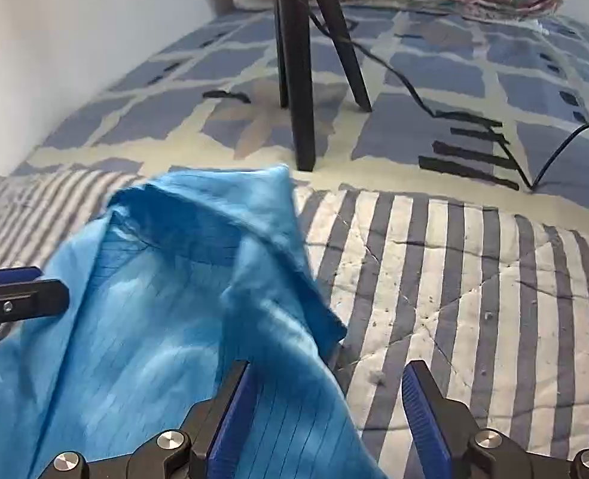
How far is the point at (75, 370) away from the black tripod at (301, 57)? Report lengths in inches. Tell me briefly.
~9.7 in
Let me know whether the point at (57, 409) is farther from the camera than 3 in. (yes/no)
Yes.
Please identify which of the point at (75, 370) and the black tripod at (301, 57) is nearest the camera. Tell me briefly.
The point at (75, 370), it seems.
What depth would a depth sensor at the camera report for the point at (530, 15)? Report lengths in inches. Answer in a sentence.
The depth is 22.4 in.
Does the point at (462, 192) appear closer to the camera than the point at (208, 0) in this picture? (yes/no)
Yes.
Please report the distance between the lens and the point at (387, 130). Report lengths in inches. Answer in a sentence.
It's about 12.7 in away.
How far does the point at (408, 79) lie from the point of view of this shot? Report lengths in inches. Answer in a sentence.
It's about 15.7 in away.
